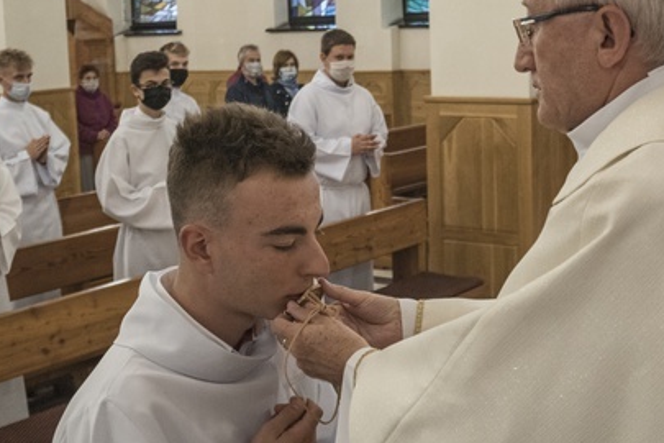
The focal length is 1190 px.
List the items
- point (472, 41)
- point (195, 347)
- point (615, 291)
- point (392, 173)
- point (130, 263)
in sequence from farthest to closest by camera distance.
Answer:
point (392, 173), point (472, 41), point (130, 263), point (195, 347), point (615, 291)

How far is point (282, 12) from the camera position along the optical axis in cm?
1591

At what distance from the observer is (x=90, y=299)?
4.87 m

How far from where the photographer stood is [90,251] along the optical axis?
6.54m

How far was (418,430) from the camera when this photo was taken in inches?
65.0

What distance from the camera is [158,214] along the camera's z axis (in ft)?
20.6

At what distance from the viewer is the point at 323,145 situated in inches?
305

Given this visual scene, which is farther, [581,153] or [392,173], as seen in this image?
[392,173]

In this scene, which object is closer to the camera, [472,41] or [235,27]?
[472,41]

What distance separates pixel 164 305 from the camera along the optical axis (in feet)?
6.51

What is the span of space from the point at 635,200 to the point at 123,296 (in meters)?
3.63

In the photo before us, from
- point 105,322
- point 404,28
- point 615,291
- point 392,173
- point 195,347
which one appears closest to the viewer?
point 615,291

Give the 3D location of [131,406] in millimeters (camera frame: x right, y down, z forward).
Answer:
(-312, 288, 1883)

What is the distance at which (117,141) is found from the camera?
21.1 feet

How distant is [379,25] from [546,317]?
43.3 ft

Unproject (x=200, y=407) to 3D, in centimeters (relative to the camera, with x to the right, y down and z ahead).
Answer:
(-21, 30, 196)

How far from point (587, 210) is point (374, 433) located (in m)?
0.44

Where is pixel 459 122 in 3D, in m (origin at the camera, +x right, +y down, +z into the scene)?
(0.85, -0.66, 7.86)

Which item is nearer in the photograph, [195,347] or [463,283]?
[195,347]

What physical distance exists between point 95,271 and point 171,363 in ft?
15.5

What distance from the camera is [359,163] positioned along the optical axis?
7833mm

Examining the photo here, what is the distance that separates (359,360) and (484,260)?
239 inches

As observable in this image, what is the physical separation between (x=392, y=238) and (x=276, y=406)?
5.06 metres
